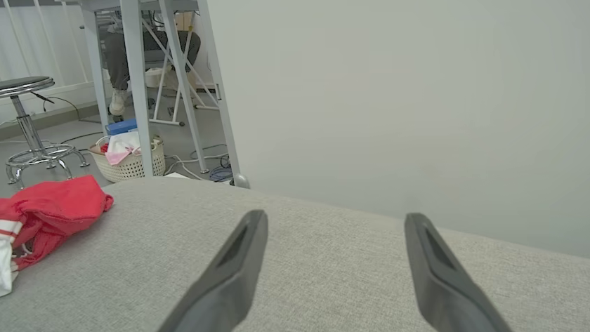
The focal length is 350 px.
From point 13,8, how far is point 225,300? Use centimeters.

Around 328 centimeters.

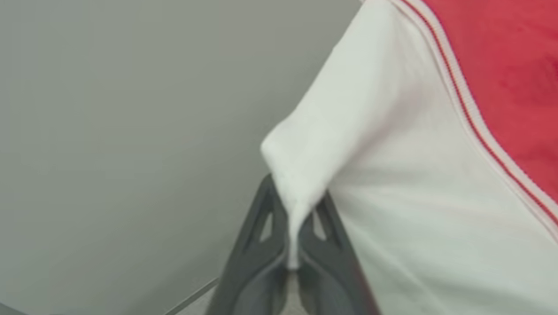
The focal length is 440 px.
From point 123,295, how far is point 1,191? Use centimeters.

Around 25 centimeters.

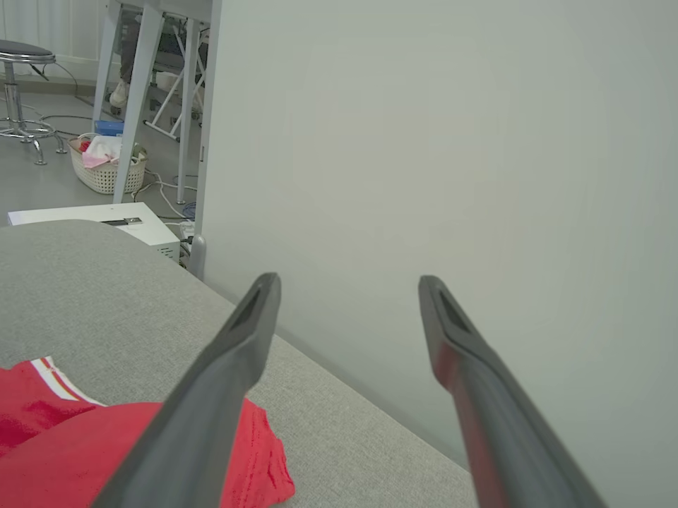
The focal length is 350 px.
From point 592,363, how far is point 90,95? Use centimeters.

Around 337 centimeters.

